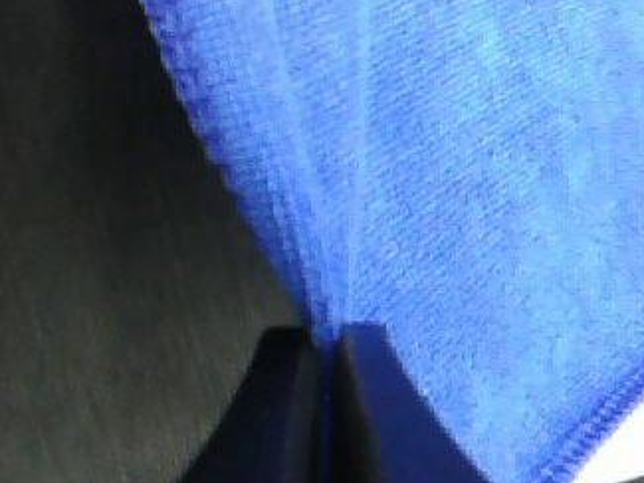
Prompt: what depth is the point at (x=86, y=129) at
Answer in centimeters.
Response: 17.9cm

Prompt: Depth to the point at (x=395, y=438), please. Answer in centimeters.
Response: 9.1cm

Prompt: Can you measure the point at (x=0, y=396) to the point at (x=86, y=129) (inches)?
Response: 2.1in

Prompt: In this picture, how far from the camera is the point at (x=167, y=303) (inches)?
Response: 7.9in

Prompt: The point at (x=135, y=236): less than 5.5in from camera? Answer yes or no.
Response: No

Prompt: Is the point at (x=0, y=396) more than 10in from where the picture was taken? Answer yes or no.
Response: No

